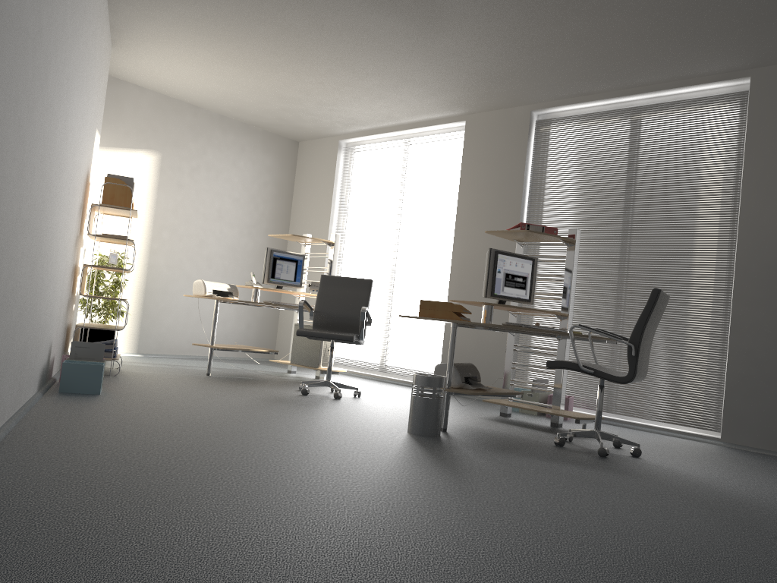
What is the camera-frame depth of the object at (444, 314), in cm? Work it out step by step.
Edges: (418, 315), (469, 318)
Actual span across the line of sight: about 34.7 cm
Span in the image = sqrt((469 - 418)^2 + (318 - 315)^2) = 51 px
Focal length: about 670 px
Depth = focal length * actual span / span in the image = 670 * 34.7 / 51 = 455.9 cm
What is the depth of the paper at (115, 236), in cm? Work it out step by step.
Edges: (100, 234), (127, 238)
Actual span across the line of sight: about 23.9 cm
Span in the image = sqrt((127 - 100)^2 + (238 - 234)^2) = 27 px
Depth = focal length * actual span / span in the image = 670 * 23.9 / 27 = 593.1 cm
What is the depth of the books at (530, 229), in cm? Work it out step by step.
Edges: (508, 228), (557, 234)
Actual span across the line of sight: about 39.5 cm
Span in the image = sqrt((557 - 508)^2 + (234 - 228)^2) = 49 px
Depth = focal length * actual span / span in the image = 670 * 39.5 / 49 = 540.1 cm
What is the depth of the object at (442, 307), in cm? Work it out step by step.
Edges: (419, 313), (471, 313)
Actual span across the line of sight: about 35.8 cm
Span in the image = 471 - 419 = 52 px
Depth = focal length * actual span / span in the image = 670 * 35.8 / 52 = 461.3 cm
